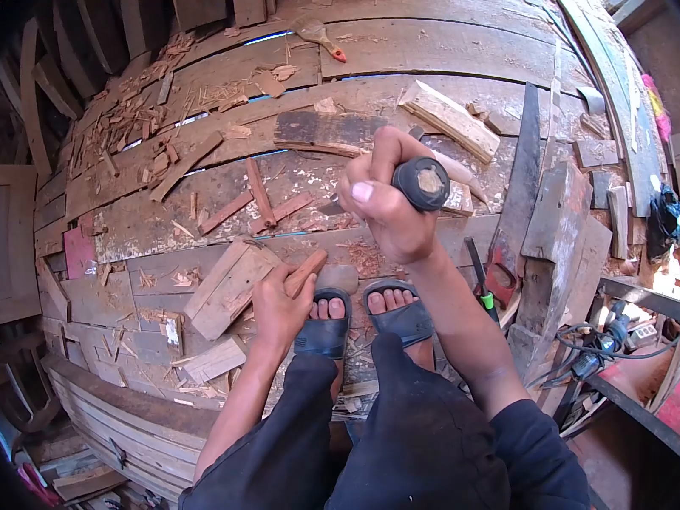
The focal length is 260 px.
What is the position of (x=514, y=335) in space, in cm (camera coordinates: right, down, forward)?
(38.6, 18.1, 46.8)

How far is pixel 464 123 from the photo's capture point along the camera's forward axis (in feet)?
1.433

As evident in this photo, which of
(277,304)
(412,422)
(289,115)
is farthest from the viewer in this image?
(289,115)

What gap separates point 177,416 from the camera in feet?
1.755

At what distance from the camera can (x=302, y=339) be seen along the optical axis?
0.501 metres

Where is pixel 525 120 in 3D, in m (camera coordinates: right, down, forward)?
(0.430, -0.316, 0.436)

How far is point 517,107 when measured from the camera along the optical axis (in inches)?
17.15

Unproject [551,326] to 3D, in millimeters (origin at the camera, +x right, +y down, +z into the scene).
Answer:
(434, 150, 393)

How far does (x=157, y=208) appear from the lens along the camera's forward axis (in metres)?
0.538

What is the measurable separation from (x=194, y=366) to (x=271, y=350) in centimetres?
37.4

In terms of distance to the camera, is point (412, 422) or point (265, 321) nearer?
point (412, 422)

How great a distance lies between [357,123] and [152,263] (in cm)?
60.0

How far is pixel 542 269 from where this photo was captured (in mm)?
418

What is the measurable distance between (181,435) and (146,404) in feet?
0.657

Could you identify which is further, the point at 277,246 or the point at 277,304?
the point at 277,246

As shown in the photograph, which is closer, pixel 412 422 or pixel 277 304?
pixel 412 422

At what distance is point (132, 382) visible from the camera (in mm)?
610

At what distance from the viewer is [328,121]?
45.9 centimetres

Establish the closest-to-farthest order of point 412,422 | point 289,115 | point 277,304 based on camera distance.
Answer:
point 412,422
point 277,304
point 289,115

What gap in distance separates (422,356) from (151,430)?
2.640 ft

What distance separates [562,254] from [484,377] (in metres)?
0.309

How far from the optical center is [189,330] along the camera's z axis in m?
0.567

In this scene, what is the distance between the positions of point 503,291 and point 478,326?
0.291 metres
